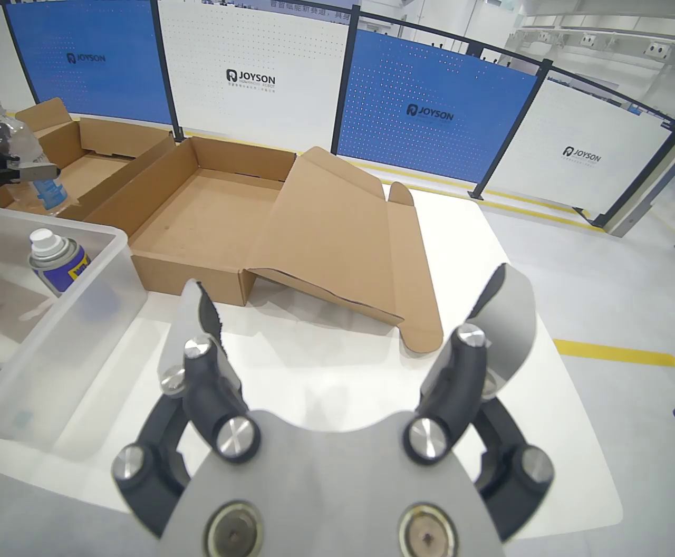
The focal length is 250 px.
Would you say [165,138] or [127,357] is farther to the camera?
[165,138]

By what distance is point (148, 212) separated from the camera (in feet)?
1.31

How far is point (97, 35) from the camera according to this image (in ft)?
5.88

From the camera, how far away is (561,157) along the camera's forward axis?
7.011 feet

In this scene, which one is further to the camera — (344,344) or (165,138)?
(165,138)

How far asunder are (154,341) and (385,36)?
2.36 m

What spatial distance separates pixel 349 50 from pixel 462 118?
3.475ft

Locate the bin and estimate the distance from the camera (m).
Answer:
[95, 295], 0.223 m

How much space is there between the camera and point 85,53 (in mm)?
1881

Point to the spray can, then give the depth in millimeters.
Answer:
[59,265], 227 millimeters

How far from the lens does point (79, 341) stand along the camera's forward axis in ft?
0.70

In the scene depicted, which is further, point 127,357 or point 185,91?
point 185,91

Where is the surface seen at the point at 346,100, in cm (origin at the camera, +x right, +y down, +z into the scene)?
(8.8, -140.0, 206.3)

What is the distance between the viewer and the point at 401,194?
53.9 centimetres

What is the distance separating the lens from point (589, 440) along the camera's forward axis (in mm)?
265

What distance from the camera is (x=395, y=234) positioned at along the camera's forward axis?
0.46m

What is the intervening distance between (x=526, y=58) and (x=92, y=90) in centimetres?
370.7

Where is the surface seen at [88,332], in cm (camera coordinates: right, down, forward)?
(-23.2, 6.0, 22.2)

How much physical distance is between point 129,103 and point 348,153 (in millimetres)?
2096
